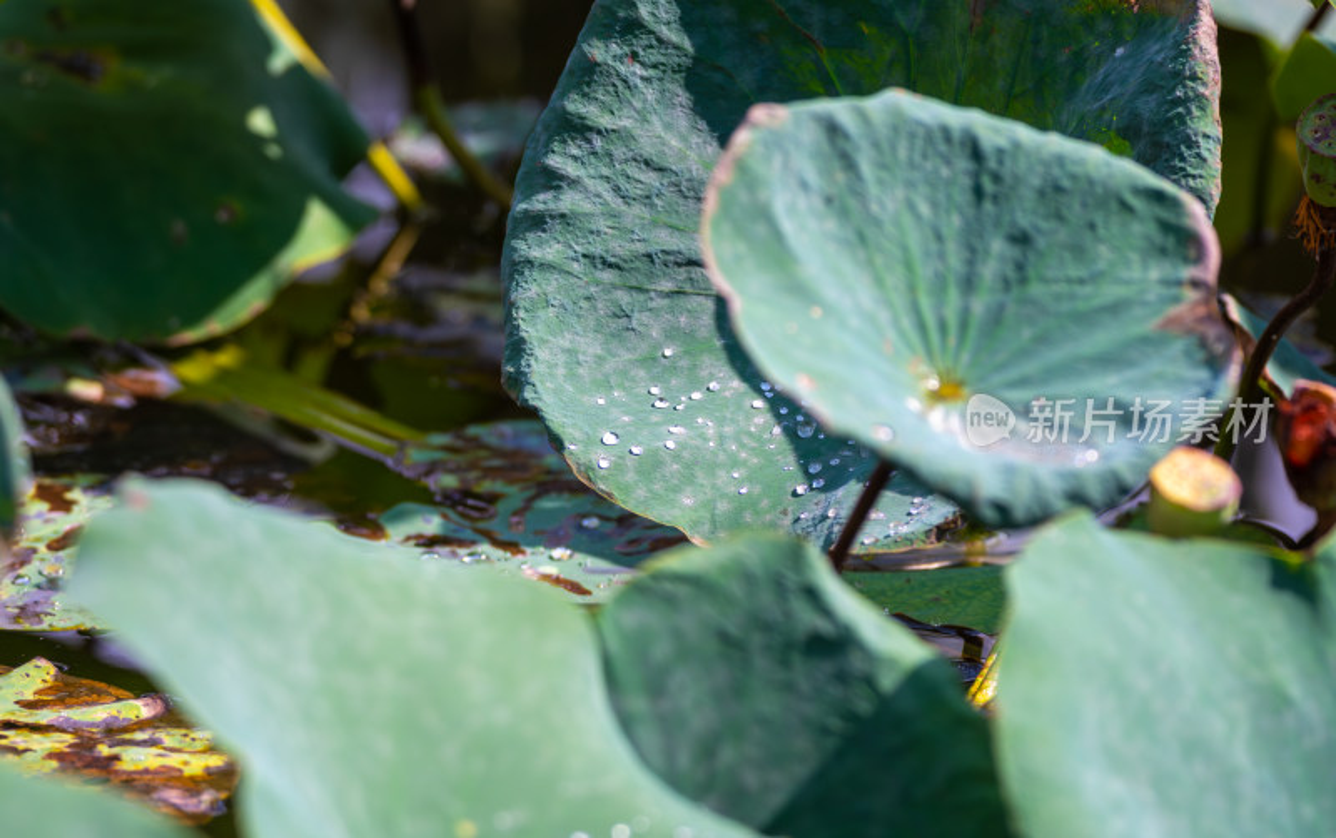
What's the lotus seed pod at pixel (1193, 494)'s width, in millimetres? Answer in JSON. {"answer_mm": 49}
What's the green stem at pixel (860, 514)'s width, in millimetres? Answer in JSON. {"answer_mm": 8}
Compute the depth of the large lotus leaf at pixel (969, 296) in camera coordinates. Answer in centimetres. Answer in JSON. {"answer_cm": 96.3}
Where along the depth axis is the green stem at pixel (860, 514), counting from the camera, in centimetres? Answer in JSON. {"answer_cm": 99.7}
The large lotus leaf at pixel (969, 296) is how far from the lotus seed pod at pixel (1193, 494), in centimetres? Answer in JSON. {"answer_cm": 15.4}
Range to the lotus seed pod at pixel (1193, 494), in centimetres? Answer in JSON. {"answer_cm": 92.7}
